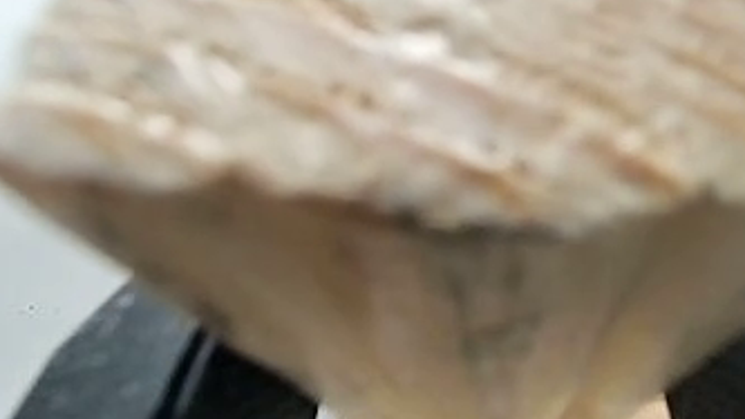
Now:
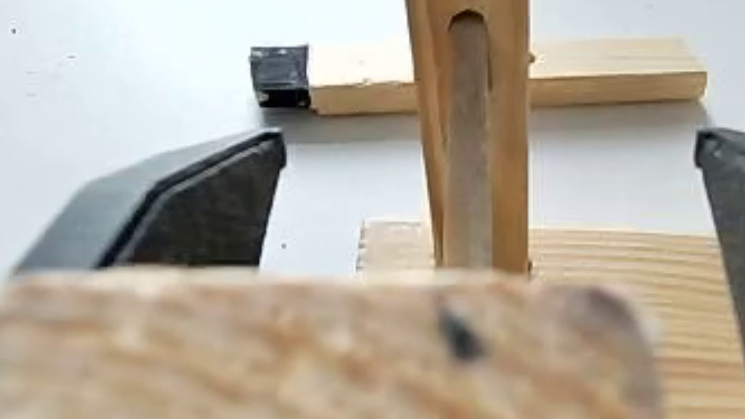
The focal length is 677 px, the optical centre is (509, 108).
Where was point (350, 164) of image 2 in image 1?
hidden
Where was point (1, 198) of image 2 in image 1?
hidden
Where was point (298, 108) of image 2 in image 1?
hidden
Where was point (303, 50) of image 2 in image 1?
hidden
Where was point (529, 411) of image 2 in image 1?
moved
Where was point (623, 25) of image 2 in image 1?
hidden
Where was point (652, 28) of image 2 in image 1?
hidden
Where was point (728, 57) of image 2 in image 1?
out of view
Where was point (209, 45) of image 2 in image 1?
hidden
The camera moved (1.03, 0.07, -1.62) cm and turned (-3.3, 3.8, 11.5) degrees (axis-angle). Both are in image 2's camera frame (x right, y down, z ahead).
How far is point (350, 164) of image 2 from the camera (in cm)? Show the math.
Same point in image 1: hidden, so can't triangulate
Depth ≈ 32.2 cm
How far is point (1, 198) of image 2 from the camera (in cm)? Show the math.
Same point in image 1: hidden, so can't triangulate
Depth ≈ 28.8 cm
